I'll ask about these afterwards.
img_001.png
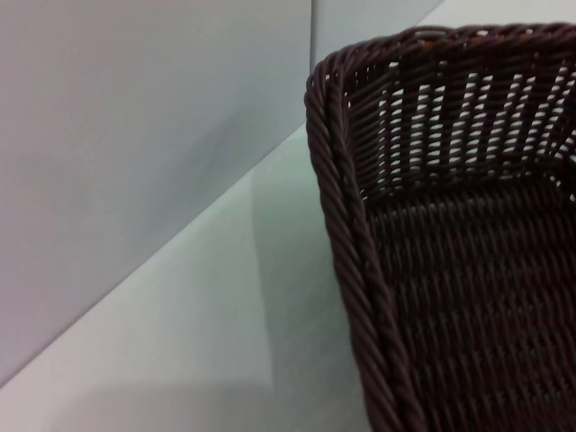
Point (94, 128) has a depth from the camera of 23.1 cm.
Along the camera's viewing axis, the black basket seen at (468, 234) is 33.2 cm out.
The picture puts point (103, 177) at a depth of 25.2 cm.
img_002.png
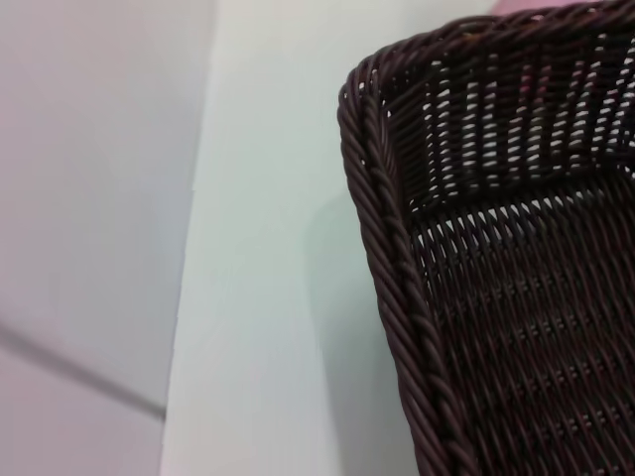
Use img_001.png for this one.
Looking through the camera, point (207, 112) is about 28.8 cm away.
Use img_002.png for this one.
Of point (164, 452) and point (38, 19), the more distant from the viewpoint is point (164, 452).
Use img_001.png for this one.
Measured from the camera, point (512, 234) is 33.1 cm away.
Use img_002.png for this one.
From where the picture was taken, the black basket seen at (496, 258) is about 36.6 cm away.
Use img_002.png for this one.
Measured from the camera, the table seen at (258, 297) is 39.3 cm away.
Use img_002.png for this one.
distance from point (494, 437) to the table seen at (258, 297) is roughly 16.4 cm
